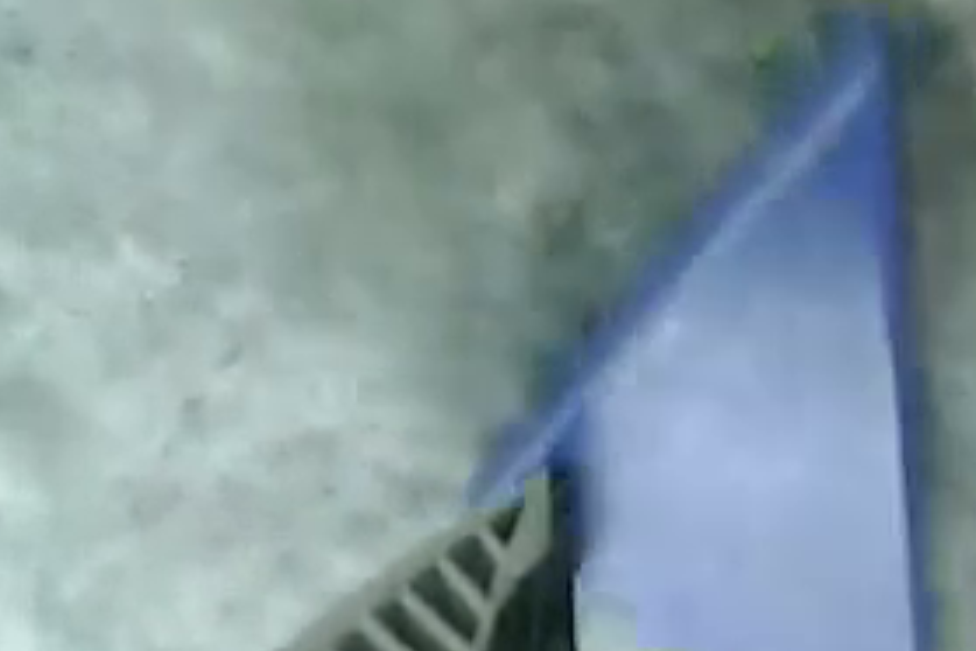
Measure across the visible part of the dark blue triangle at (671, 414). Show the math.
Physical size: about 3.2 cm
Edges: (521, 418), (926, 408)
Size in pixels = sqrt((926 - 521)^2 + (418 - 408)^2) = 405 px
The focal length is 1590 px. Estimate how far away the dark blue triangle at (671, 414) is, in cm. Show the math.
Depth = focal length * physical size / size in pixels = 1590 * 3.2 / 405 = 12.6 cm
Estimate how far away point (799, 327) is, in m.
0.116
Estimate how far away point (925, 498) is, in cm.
13.1
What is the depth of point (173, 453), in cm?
12.5
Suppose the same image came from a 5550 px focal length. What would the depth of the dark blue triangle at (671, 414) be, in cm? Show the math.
Depth = focal length * physical size / size in pixels = 5550 * 3.2 / 405 = 43.9 cm
